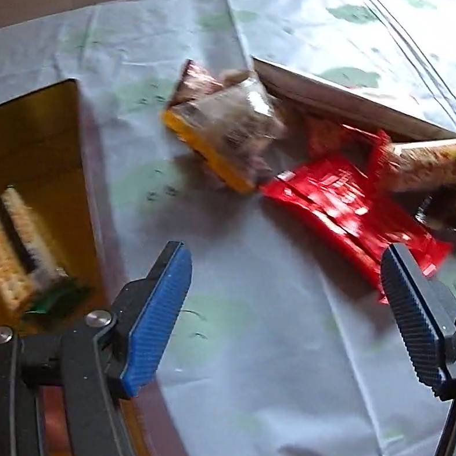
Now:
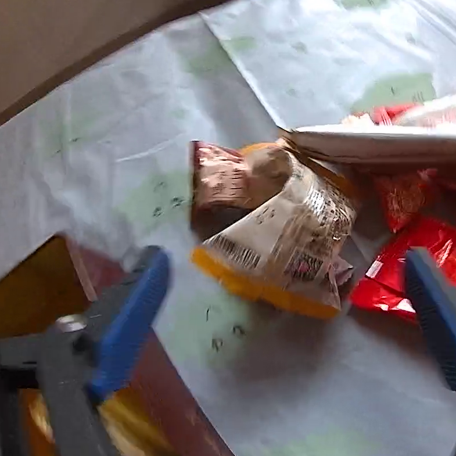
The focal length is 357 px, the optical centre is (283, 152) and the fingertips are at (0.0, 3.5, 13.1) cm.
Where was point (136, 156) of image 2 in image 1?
[139, 64]
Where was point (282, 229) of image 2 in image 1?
[230, 108]
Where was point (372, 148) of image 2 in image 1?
[308, 90]
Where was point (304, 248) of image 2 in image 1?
[239, 125]
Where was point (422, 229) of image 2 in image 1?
[332, 161]
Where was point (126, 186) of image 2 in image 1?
[125, 80]
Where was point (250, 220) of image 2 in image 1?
[211, 98]
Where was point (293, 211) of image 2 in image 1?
[240, 100]
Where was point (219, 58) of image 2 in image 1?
[225, 20]
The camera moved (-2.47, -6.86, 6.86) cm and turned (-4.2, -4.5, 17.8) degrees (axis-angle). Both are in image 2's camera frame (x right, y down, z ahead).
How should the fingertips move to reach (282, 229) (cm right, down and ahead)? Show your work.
Same point in image 1: (230, 108)
Lens distortion: small
Without the rotation = (230, 108) rotated by (4.2, 4.5, -17.8) degrees = (243, 96)
Parallax in y = 96 - 229 = -133 px
Pixels from centre = 96 - 152 = -56 px
Depth = (focal length × move down - pixels from centre × move ahead) / parallax = (357 × (-6.86) - (-56) × 6.86) / (-133) = (-2449.02 - (-384.16)) / (-133) = -2064.86 / (-133) = 15.5 cm
Right of the camera = (x - centre x) × depth / focal length = (282 - 283) × 15.5 / 357 = 0.0 cm
Down from the camera = (y - centre y) × depth / focal length = (229 - 152) × 15.5 / 357 = 3.3 cm
Offset = (right, down, depth) - fingertips = (0.0, 3.3, 15.5) - (0.0, 3.5, 13.1) = (0.0, -0.2, 2.4) cm
Between the fingers? no
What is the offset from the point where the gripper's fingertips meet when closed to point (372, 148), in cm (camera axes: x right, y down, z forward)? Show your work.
Same point in image 1: (308, 90)
Lens distortion: small
Without the rotation = (308, 90) rotated by (4.2, 4.5, -17.8) degrees = (312, 53)
Parallax in y = 53 - 148 = -95 px
Pixels from centre = 53 - 152 = -99 px
Depth = (focal length × move down - pixels from centre × move ahead) / parallax = (357 × (-6.86) - (-99) × 6.86) / (-95) = (-2449.02 - (-679.14)) / (-95) = -1769.88 / (-95) = 18.6 cm
Right of the camera = (x - centre x) × depth / focal length = (372 - 283) × 18.6 / 357 = 4.6 cm
Down from the camera = (y - centre y) × depth / focal length = (148 - 152) × 18.6 / 357 = -0.2 cm
Offset = (right, down, depth) - fingertips = (4.6, -0.2, 18.6) - (0.0, 3.5, 13.1) = (4.6, -3.7, 5.5) cm
Between the fingers? no
